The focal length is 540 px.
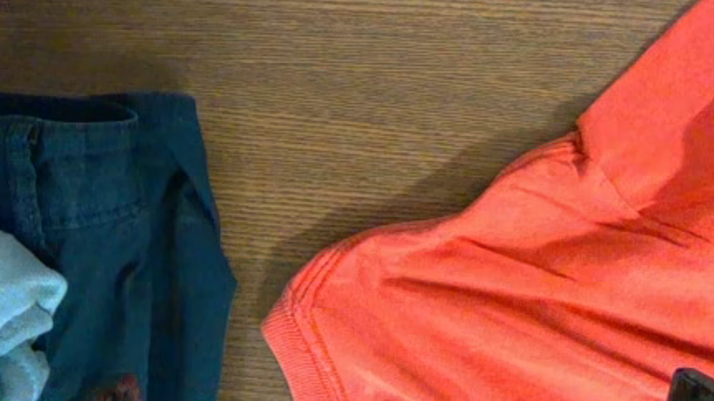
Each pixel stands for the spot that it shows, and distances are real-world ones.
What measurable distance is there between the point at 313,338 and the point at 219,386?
4.6cm

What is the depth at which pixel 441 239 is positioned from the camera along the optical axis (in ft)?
0.759

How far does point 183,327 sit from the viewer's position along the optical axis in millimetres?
224

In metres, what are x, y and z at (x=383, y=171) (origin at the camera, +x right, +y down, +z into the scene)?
(0.012, -0.013, 0.245)

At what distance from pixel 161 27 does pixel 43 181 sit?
96 mm

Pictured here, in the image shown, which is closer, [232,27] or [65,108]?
[65,108]

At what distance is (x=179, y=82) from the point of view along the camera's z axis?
0.252 m

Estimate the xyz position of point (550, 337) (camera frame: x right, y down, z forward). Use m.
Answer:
(0.085, 0.060, 0.227)

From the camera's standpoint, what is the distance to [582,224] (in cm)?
23.3

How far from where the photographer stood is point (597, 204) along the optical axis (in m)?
0.233

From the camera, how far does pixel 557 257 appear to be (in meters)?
0.231

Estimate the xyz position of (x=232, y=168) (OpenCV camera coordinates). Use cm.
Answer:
(-5.5, -1.4, 24.7)

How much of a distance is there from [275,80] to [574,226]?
15.0 cm

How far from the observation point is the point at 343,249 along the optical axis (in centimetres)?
23.0

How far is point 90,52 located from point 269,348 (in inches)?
6.11

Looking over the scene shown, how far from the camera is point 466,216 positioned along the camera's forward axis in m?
0.231

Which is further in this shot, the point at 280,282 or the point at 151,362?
the point at 280,282

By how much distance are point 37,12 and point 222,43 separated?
0.275 feet

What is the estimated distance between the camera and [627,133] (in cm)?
23.7

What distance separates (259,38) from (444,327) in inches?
6.09
